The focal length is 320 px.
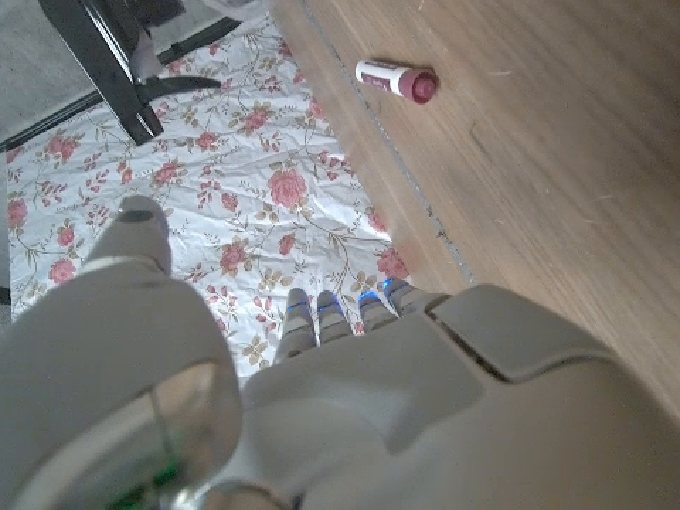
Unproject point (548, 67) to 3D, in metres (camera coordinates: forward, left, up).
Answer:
(0.131, -0.082, 0.068)

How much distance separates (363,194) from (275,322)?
11.08 inches

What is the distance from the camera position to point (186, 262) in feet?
2.140

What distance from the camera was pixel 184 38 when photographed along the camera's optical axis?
886 millimetres

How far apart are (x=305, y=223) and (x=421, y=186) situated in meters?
0.351

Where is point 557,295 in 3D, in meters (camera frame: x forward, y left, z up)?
(0.191, -0.126, -0.022)

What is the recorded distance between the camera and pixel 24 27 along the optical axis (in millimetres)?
728

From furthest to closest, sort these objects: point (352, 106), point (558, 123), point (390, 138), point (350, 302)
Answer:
point (350, 302) → point (352, 106) → point (390, 138) → point (558, 123)

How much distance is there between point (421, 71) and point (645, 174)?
13.3 centimetres

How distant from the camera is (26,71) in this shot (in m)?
0.795

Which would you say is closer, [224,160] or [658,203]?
[658,203]

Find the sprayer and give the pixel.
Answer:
[114,64]

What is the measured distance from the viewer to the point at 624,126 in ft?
0.374

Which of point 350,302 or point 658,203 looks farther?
point 350,302

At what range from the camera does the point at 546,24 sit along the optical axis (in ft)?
0.407

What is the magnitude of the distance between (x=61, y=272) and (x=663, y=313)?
93.6cm

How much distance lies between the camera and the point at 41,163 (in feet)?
2.639

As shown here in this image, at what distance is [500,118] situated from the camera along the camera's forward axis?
0.170 metres
